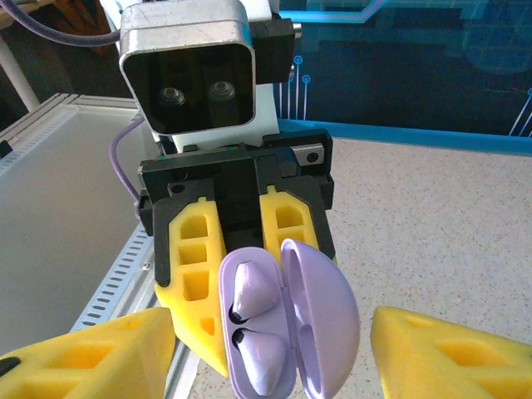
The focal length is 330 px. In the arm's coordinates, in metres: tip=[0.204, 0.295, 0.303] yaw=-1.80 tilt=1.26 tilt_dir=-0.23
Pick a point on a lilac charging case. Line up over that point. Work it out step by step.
Lilac charging case: pixel (309, 332)
Where the gripper would land: (272, 333)
Gap right in the image ≈ 0.012 m
Gap up in the image ≈ -0.001 m
Image right, in the arm's axes = (cos(yaw), sin(yaw)) = (cos(-1.80), sin(-1.80)) = (-0.227, -0.974)
Image up, in the arm's axes = (-sin(yaw), cos(yaw)) = (0.974, -0.227)
Move = gap right * image right + gap up * image up = 0.012 * (-0.227, -0.974) + (-0.001) * (0.974, -0.227) = (-0.004, -0.011) m
Target = tip + move = (0.204, 0.295) + (-0.004, -0.011) = (0.200, 0.284) m
Length of the move = sqrt((-0.004)^2 + (-0.011)^2) = 0.012 m
Already lined up (within 0.02 m)? 0.012 < 0.02, so yes
